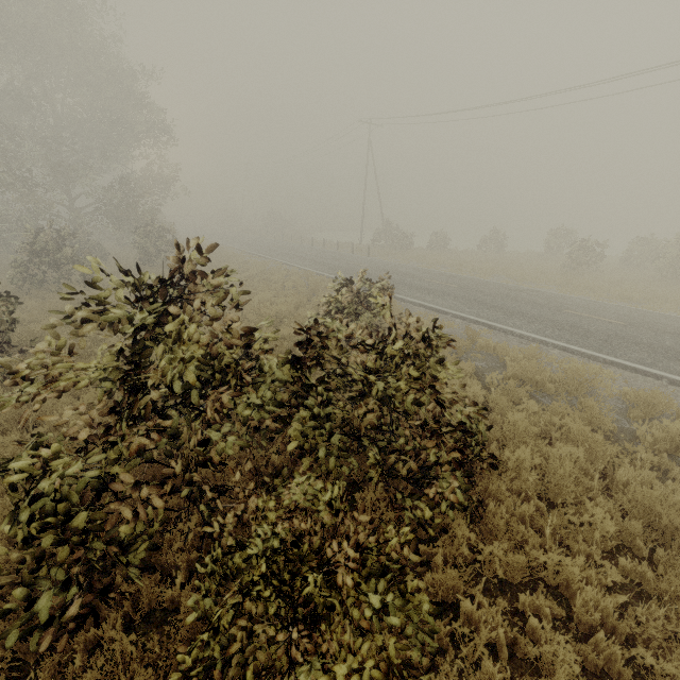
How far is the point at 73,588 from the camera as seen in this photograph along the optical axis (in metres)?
3.04

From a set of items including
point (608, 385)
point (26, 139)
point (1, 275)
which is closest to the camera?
point (608, 385)

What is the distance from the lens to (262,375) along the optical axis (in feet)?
12.9

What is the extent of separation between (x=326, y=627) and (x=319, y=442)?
1.76m

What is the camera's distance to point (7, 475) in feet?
10.0

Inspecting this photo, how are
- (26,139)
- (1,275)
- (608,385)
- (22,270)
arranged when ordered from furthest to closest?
1. (26,139)
2. (1,275)
3. (22,270)
4. (608,385)

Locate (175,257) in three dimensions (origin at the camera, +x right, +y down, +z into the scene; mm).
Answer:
(-1804, -905, 3736)

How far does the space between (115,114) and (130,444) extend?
32.3m

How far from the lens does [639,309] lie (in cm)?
1427

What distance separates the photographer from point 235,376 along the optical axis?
351cm

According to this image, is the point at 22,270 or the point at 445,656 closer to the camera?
the point at 445,656

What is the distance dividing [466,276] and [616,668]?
19.6 metres

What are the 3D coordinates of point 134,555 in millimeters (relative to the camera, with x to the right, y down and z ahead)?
(-2187, 2289, 3617)

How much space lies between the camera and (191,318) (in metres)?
3.16

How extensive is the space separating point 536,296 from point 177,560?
16.7 m

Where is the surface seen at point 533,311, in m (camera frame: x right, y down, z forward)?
(7.67, -1.11, 13.45)

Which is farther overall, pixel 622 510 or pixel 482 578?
pixel 622 510

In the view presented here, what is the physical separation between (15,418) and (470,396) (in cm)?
929

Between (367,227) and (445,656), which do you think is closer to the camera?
(445,656)

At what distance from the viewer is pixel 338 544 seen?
237 centimetres

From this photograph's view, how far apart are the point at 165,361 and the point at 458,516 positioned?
378 cm

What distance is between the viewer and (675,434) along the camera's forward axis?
596cm
